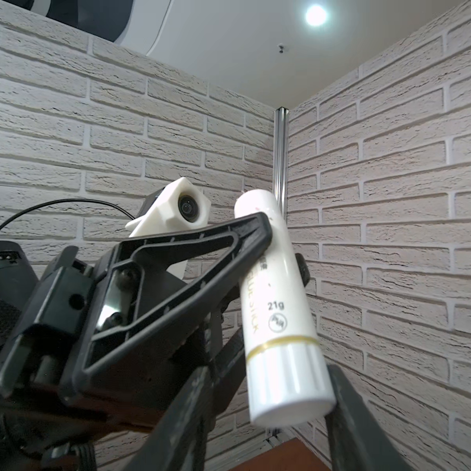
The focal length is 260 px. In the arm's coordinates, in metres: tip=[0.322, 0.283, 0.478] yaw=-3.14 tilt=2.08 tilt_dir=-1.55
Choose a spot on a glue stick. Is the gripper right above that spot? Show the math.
Glue stick: at (280, 318)
Going straight down, the gripper lands at: (270, 381)
Gap right in the picture ≈ 0.003 m
Gap up in the picture ≈ -0.012 m (measured in the arm's xy plane; from this camera angle, the point appears above the landing spot)
Picture right, in the arm's axes = (cos(yaw), sin(yaw)) = (cos(-3.14), sin(-3.14)) = (-1.000, -0.002)
Picture up, in the arm's axes = (-sin(yaw), cos(yaw)) = (0.002, -1.000)
Move = gap right × picture right + gap up × picture up = 0.003 × (-1.000, -0.002) + (-0.012) × (0.002, -1.000) = (-0.003, 0.012) m
New position = tip + move = (0.322, 0.283) + (-0.003, 0.012) = (0.319, 0.295) m
Length of the move = √((-0.003)² + 0.012²) = 0.012 m
Lined up (within 0.02 m)? 0.012 < 0.02, so yes
